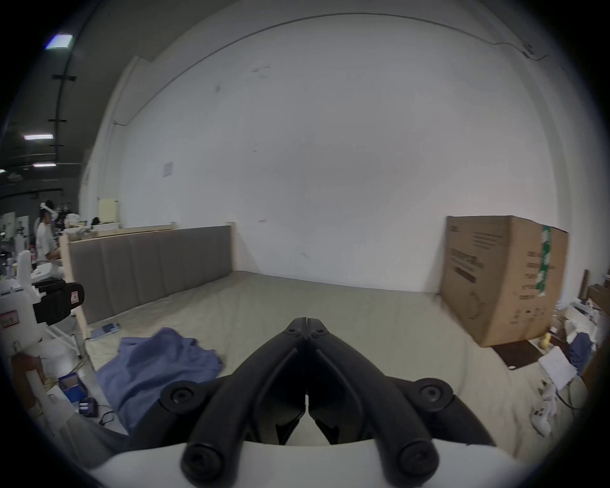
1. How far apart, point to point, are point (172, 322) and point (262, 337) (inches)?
15.4 in
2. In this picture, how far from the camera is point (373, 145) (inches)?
39.3 in
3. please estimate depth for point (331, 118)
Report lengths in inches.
41.2 in
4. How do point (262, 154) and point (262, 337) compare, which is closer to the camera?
Point (262, 337)
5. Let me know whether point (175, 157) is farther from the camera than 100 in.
No
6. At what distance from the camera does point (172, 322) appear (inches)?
22.4 in
